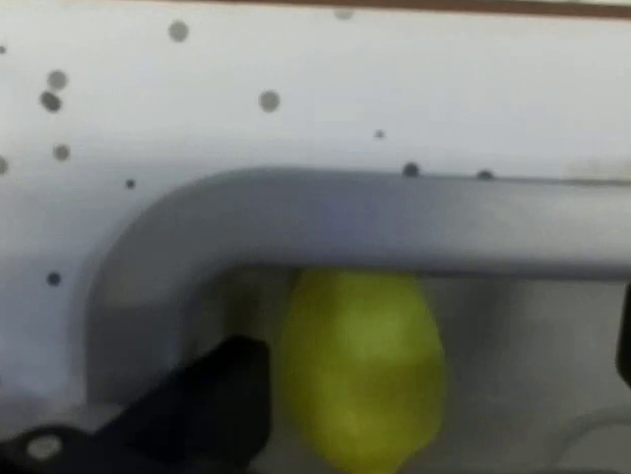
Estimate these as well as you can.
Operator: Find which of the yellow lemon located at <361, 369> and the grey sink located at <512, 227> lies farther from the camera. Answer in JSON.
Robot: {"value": "yellow lemon"}
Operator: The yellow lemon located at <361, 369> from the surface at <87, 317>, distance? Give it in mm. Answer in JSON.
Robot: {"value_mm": 52}
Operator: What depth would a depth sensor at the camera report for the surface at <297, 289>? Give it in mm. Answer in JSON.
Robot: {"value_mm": 150}
